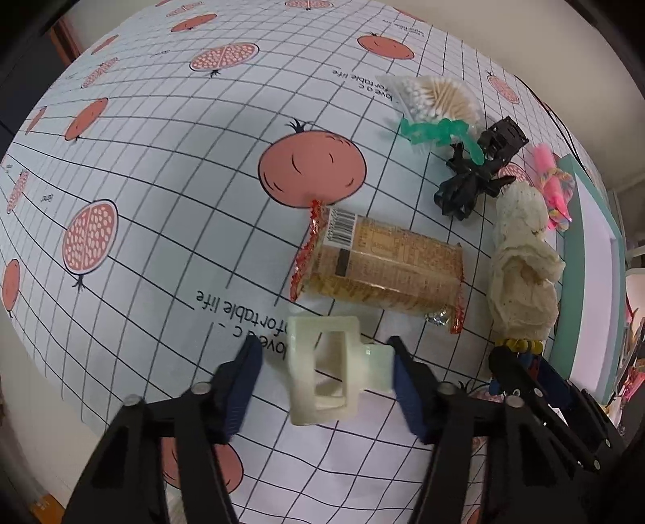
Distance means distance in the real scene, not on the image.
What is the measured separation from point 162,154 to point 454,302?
0.220 meters

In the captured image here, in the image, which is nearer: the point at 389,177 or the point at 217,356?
the point at 217,356

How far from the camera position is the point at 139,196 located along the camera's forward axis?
0.440 feet

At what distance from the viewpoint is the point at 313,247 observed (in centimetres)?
12.4

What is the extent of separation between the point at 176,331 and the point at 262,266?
65mm

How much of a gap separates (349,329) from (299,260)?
4.6cm

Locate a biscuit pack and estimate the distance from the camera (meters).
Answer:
(383, 266), 0.117 meters

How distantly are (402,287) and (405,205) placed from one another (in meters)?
0.065

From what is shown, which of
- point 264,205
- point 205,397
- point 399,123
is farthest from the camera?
point 399,123

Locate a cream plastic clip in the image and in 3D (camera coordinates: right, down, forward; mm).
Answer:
(323, 387), at (1, 62, 130)

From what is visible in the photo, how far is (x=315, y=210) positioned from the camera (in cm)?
13.2

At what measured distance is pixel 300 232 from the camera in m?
0.142

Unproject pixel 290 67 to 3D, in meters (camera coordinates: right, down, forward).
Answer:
(-0.028, -0.192, 0.164)

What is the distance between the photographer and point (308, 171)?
148mm

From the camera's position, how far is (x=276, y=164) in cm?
14.7

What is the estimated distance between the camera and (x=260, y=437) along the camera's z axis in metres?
0.122

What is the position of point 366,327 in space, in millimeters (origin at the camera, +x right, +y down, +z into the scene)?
(26, 28, 138)

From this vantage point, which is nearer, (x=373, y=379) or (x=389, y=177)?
(x=373, y=379)

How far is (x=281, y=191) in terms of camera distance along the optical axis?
0.474 feet
